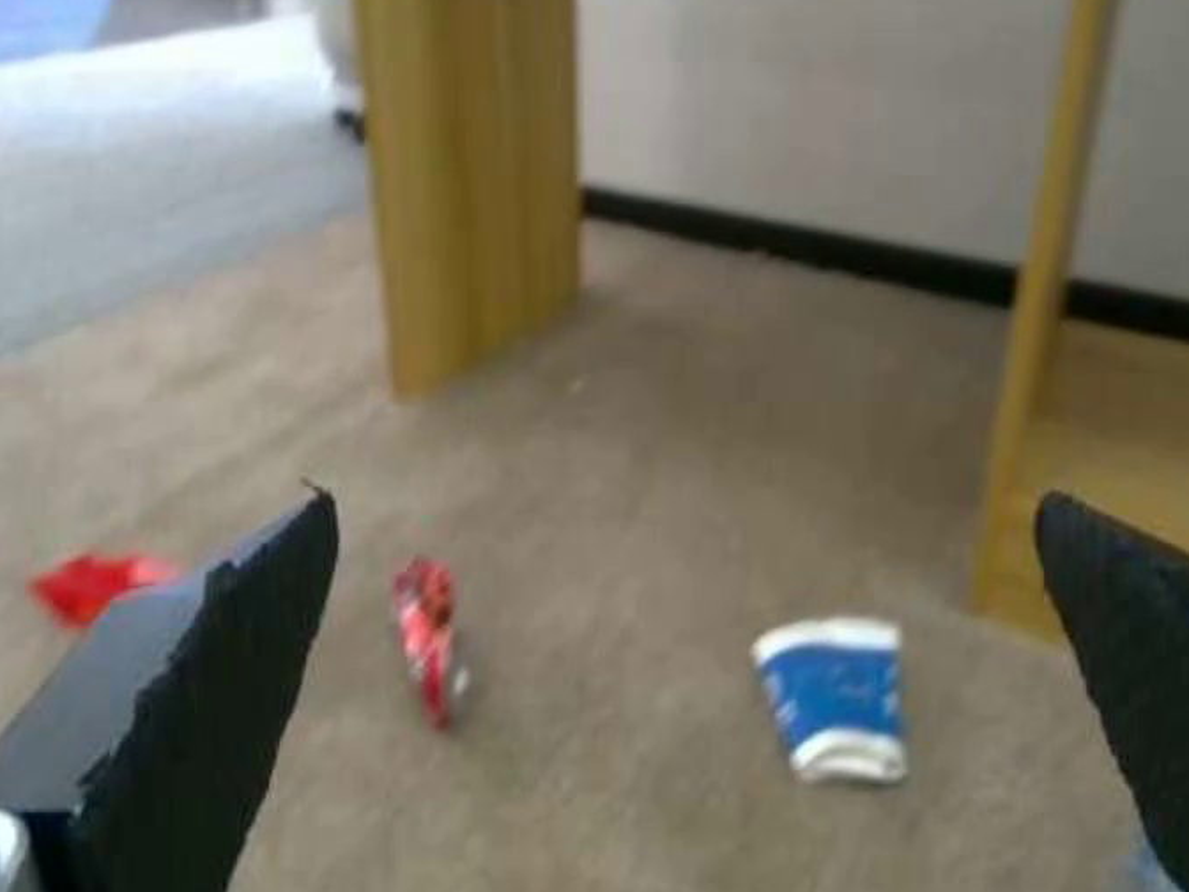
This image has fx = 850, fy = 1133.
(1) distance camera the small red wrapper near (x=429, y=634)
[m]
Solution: 0.658 meters
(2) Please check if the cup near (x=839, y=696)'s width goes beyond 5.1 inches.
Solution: No
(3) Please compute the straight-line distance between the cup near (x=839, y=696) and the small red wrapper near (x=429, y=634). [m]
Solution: 0.312 meters
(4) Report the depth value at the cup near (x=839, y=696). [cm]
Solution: 61.5 centimeters
